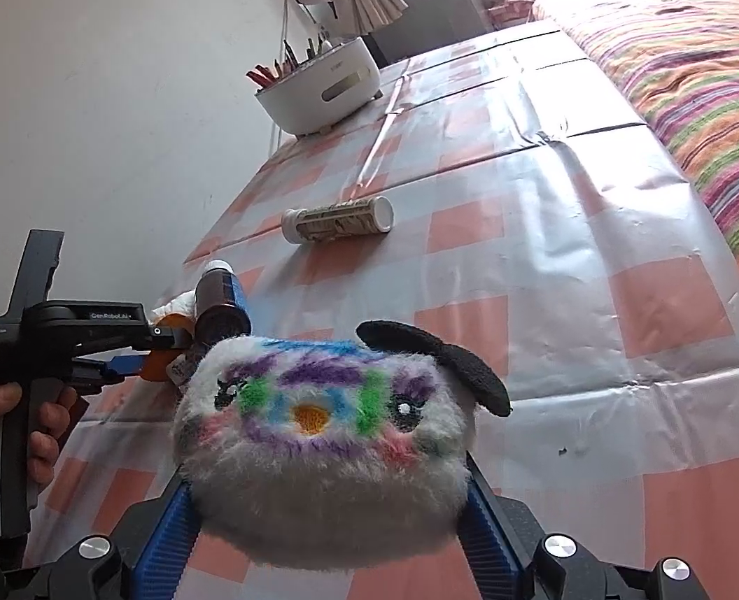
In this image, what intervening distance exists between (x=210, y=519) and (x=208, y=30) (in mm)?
1226

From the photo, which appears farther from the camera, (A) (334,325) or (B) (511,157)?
(B) (511,157)

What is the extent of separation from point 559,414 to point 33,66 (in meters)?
0.916

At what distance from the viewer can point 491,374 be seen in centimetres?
11.7

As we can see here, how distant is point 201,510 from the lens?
88mm

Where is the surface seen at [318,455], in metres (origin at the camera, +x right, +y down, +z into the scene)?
(-0.011, 0.034, 0.089)

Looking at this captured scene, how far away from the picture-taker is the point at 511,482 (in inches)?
5.90

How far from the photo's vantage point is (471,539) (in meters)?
0.086

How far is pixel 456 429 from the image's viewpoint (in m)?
0.099

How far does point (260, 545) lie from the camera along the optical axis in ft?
0.286

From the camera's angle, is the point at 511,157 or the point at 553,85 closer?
the point at 511,157

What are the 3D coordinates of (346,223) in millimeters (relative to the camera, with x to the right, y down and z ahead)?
(-17, -62, 342)

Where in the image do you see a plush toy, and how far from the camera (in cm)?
[322, 436], 9.3 cm

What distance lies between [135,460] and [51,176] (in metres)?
0.573

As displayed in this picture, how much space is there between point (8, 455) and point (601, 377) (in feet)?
1.022

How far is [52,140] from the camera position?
56.6 centimetres

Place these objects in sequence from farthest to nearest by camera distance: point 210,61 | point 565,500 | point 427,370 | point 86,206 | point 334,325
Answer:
1. point 210,61
2. point 86,206
3. point 334,325
4. point 565,500
5. point 427,370

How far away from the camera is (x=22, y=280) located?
0.215m
